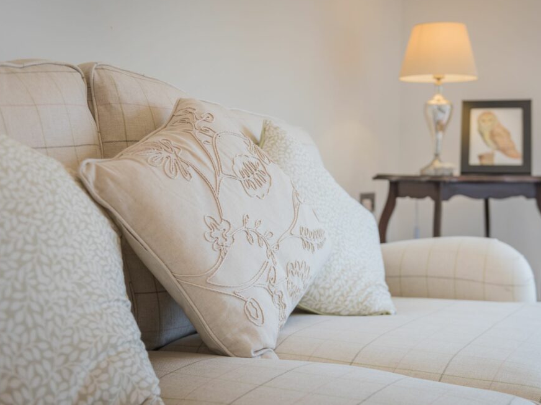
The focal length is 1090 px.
**Question:** I want the one farther from the camera, the sofa armrest or the wooden side table.
**Answer:** It's the wooden side table.

**Question:** The surface at (116,43) is it farther from camera than the surface at (260,277)?
**Answer:** yes

**Question:** Distance from camera: which is greater, the surface at (259,228) or the surface at (399,257)?
**Answer:** The surface at (399,257).

